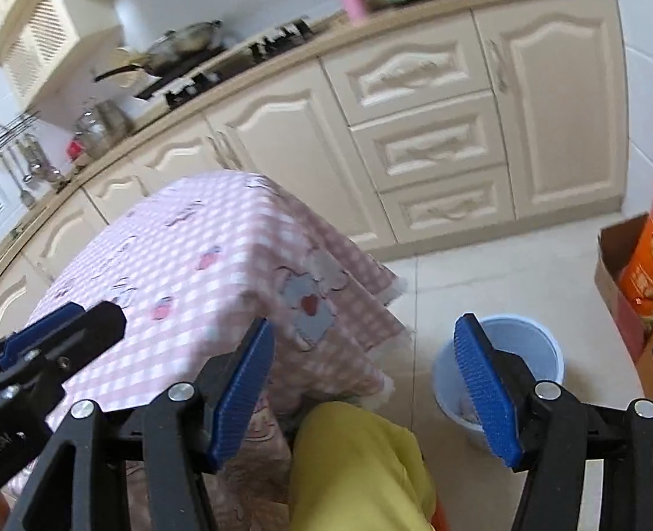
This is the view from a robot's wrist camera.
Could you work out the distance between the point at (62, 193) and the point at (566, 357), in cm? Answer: The distance is about 186.5 centimeters.
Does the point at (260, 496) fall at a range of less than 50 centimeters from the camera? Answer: Yes.
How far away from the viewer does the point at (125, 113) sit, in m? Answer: Approximately 1.624 meters.
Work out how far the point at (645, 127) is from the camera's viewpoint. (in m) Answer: About 0.603 meters.
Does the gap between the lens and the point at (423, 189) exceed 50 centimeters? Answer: Yes.
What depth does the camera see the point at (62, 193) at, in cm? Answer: The camera is 120.3 centimeters from the point at (62, 193).
